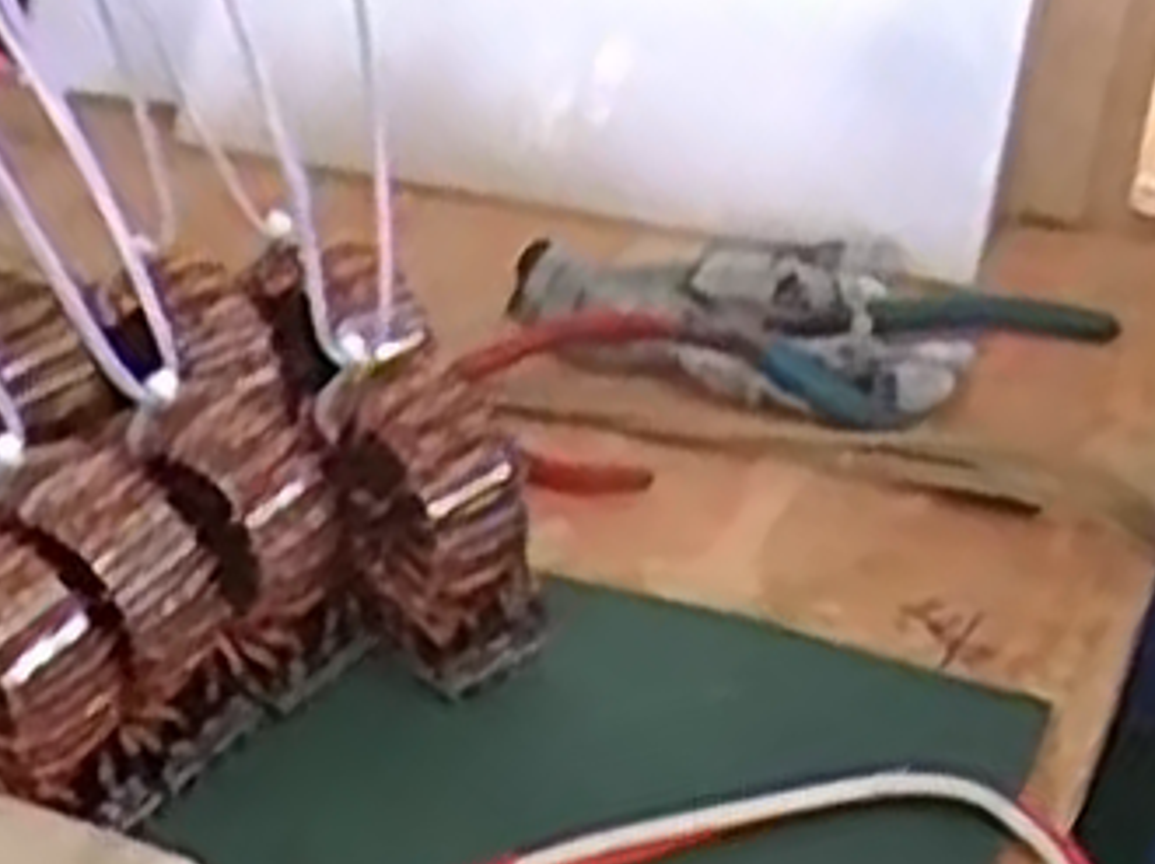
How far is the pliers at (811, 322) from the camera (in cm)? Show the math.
Edge pixels: (507, 307), (1118, 334)
Actual size across the view ≈ 20.4 cm
Size in the image = √((1118 − 507)² + (334 − 307)²) = 612 px
Focal length ≈ 2320 px
Depth = focal length × actual size / size in the image = 2320 × 20.4 / 612 = 77.3 cm
